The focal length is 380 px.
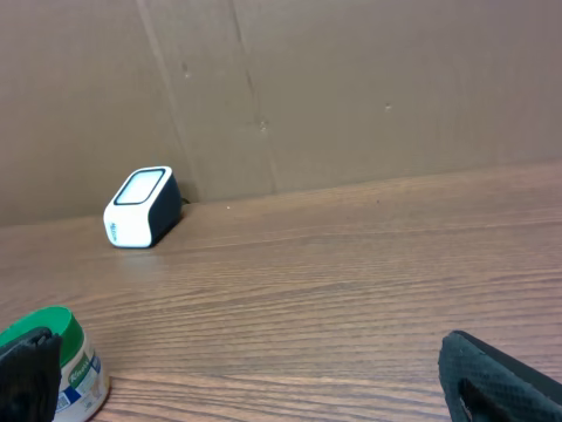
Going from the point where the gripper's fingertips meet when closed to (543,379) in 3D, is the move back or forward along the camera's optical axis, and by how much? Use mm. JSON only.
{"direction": "back", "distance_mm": 24}

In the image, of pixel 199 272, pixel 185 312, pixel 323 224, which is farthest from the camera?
pixel 323 224

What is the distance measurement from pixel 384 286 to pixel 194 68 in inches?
16.96

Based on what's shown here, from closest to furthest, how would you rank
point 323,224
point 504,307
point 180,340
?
point 504,307, point 180,340, point 323,224

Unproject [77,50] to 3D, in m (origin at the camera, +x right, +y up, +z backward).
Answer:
(-0.340, 0.268, -0.612)

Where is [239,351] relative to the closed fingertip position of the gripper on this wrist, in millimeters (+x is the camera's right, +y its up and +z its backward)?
(-33, -94, -253)

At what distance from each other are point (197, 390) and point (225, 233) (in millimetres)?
273

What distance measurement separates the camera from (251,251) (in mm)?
502

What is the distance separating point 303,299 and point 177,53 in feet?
1.397

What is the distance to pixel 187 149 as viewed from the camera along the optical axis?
0.656 meters

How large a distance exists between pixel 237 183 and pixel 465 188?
357mm

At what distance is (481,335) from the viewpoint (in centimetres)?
31.3

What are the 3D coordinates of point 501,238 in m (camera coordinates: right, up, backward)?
(0.236, -0.029, -0.419)

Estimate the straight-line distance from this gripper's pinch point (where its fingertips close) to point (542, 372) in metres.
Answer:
0.274

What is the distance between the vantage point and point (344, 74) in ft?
1.805

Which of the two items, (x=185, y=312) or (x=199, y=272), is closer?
(x=185, y=312)

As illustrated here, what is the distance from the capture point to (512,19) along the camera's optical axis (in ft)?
1.588

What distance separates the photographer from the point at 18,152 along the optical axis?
2.466ft

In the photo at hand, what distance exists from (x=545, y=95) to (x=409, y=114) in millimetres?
170

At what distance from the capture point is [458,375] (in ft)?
0.292

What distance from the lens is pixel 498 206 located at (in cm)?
47.5

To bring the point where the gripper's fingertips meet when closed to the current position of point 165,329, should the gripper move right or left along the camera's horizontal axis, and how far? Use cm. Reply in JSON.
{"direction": "left", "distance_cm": 11.6}

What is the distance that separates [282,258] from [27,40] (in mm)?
582

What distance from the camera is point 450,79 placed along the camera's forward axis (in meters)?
0.529

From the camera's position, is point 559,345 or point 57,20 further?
point 57,20

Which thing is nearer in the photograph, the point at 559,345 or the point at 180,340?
the point at 559,345

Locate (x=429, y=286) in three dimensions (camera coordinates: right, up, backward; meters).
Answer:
(0.143, -0.073, -0.376)
